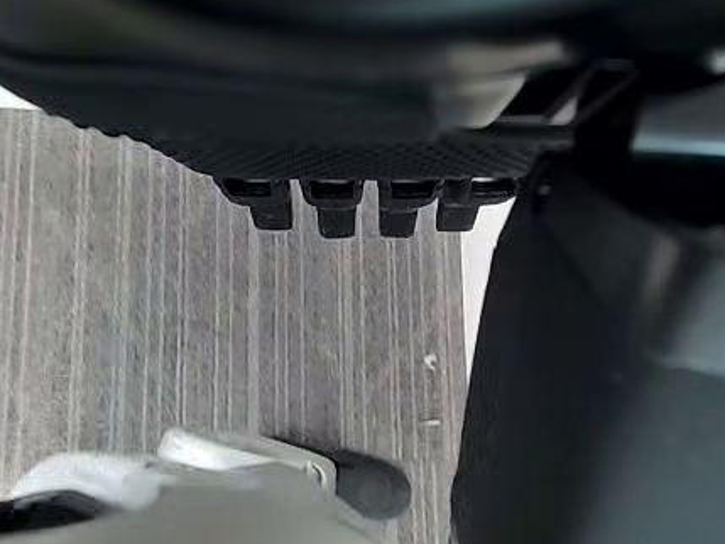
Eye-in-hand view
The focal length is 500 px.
Report the point-to-point distance between the surface at (425, 512) and the surface at (26, 394).
47 centimeters
Check: the surface at (418, 56) nearer than 12 centimeters to camera? (yes/no)
yes
Tell me how far into the scene the surface at (425, 512) sits, measured from the camera.
59 centimeters
Depth of the surface at (348, 223) from the viewer?
14 centimeters
